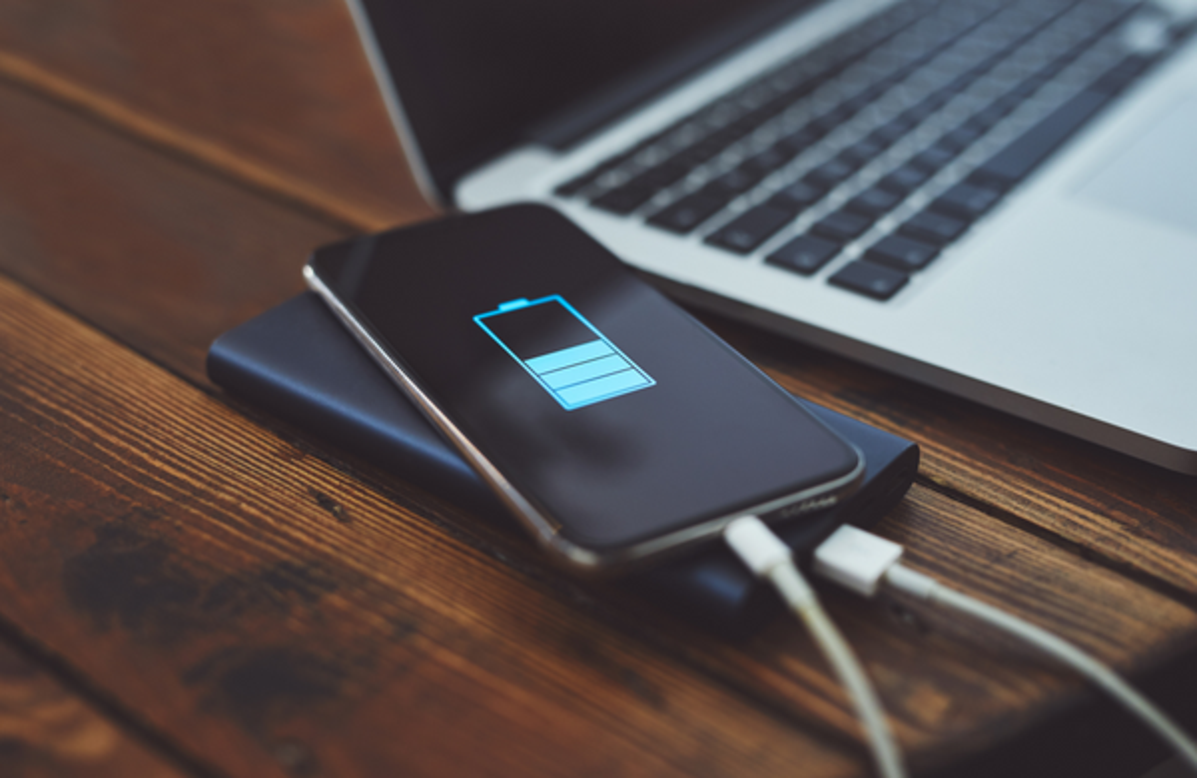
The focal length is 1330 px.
Input: quick check: the laptop key seen at column 1038, row 142 or the smartphone closer to cam? Reply in plain English.
Output: Comparing the laptop key seen at column 1038, row 142 with the smartphone, the nearer to the camera is the smartphone.
Input: The cable connector seen at column 856, row 559: how wide? Reply in plain English.
Output: The cable connector seen at column 856, row 559 measures 1.4 centimeters across.
Input: Which of these two is the bigger thing: the black power bank seen at column 411, row 449, the smartphone? Reply in plain English.
Output: The bigger of the two, the black power bank seen at column 411, row 449 or the smartphone, is the black power bank.
Input: how far the black power bank seen at column 411, row 449 from the smartphone seen at column 579, row 386
Reply in plain English.
Output: The black power bank seen at column 411, row 449 and the smartphone seen at column 579, row 386 are 4.3 centimeters apart.
Input: Measure the width of the smartphone from the image. Reply in plain English.
Output: For the smartphone, the width is 6.2 centimeters.
